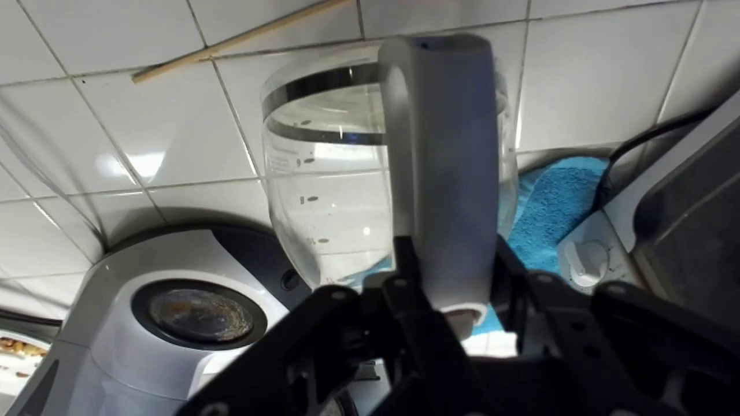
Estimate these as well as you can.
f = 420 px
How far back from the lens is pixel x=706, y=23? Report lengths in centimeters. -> 28.1 cm or so.
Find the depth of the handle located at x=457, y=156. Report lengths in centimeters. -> Around 13.4 cm.
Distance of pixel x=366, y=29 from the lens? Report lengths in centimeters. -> It's roughly 28.9 cm from the lens.
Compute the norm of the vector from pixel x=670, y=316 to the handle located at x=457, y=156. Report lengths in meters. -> Roughly 0.071 m.
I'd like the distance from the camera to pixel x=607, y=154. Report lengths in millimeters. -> That's 358 mm.
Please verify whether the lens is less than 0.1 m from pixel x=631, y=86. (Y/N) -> N
